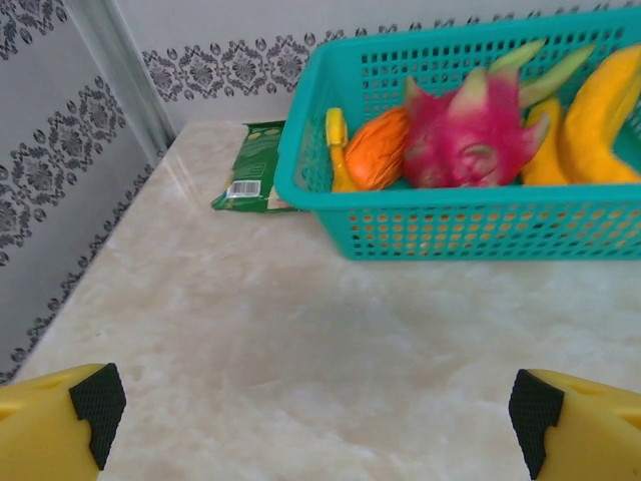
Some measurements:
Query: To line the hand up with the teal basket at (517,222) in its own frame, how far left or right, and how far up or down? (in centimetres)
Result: It's 13.9 centimetres right and 3.4 centimetres down in the gripper's frame.
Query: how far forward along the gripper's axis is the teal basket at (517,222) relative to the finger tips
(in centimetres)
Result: 18.2 centimetres along the approach axis.
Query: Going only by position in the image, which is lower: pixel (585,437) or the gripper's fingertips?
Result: Pixel (585,437) is lower in the image.
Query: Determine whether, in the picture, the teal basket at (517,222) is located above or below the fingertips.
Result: In the picture, the teal basket at (517,222) is above the fingertips.
